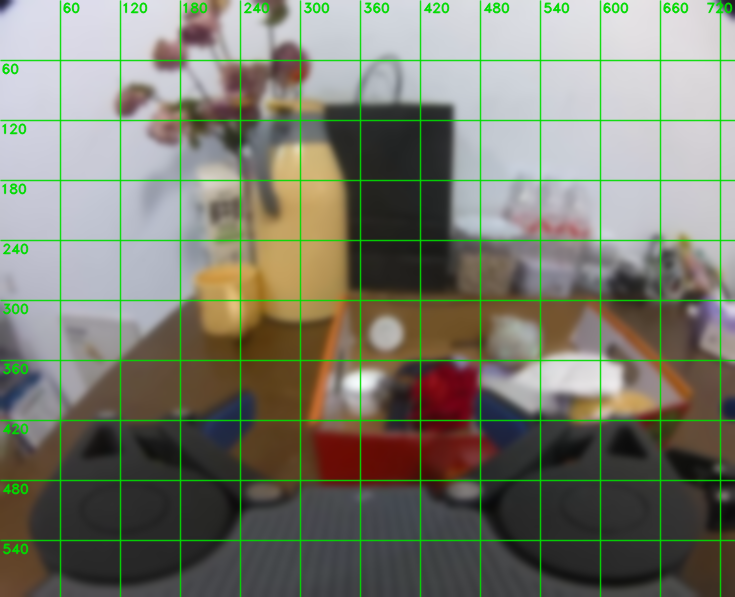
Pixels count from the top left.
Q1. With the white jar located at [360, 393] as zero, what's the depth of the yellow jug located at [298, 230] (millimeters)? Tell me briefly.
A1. By about 134 mm.

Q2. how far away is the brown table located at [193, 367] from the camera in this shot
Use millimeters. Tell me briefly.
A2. About 375 mm.

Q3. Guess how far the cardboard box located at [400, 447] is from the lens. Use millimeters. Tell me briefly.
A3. Approximately 196 mm.

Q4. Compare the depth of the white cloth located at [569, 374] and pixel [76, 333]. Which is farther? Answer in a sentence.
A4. That would be pixel [76, 333].

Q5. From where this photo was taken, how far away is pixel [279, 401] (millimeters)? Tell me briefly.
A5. Depth: 327 mm.

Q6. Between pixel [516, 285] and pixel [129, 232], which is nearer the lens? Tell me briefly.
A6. Closer: pixel [516, 285]

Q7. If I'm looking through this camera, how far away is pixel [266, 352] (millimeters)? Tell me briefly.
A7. Around 412 mm.

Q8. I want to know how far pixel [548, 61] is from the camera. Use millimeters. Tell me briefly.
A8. Looks like 493 mm.

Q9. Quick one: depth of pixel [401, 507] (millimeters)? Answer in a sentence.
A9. The camera is 55 mm from pixel [401, 507].

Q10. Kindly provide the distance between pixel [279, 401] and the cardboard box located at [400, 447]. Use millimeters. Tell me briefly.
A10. approx 170 mm

